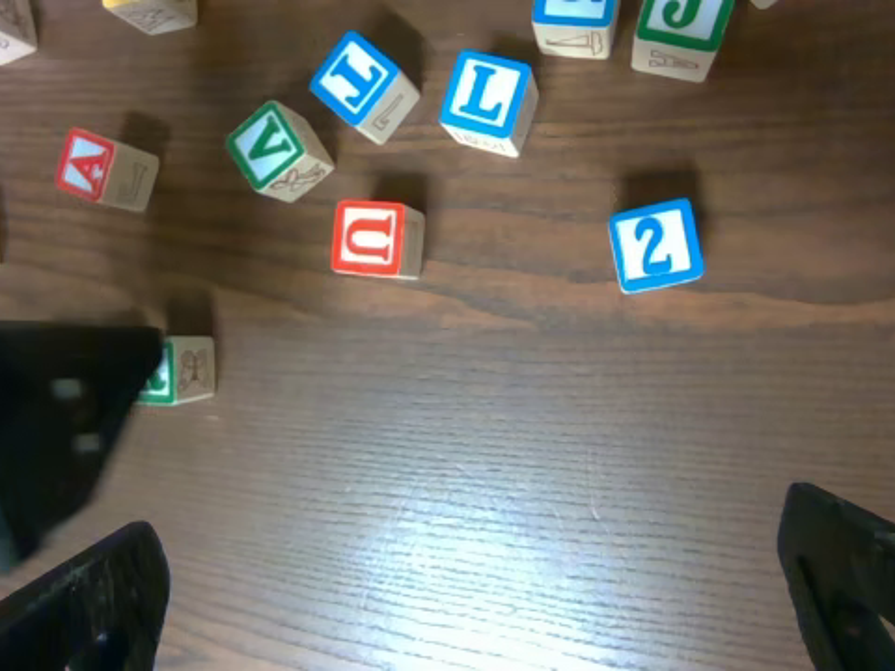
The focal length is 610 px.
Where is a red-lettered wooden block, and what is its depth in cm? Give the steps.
Location: (379, 226)
Opposite edges: (335, 235), (422, 243)
Span in the image = sqrt((422 - 335)**2 + (243 - 235)**2) = 87 px
Real span ~ 3.7 cm
Distance from the camera = focal length * real span / span in the image = 610 * 3.7 / 87 = 25.9 cm
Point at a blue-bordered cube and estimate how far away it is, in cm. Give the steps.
Location: (562, 34)
Opposite edges: (536, 29), (614, 29)
Span in the image = 614 - 536 = 78 px
Real span ~ 3.0 cm
Distance from the camera = focal length * real span / span in the image = 610 * 3.0 / 78 = 23.5 cm
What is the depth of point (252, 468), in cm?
30.2
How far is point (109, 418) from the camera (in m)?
0.218
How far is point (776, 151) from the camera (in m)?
0.238
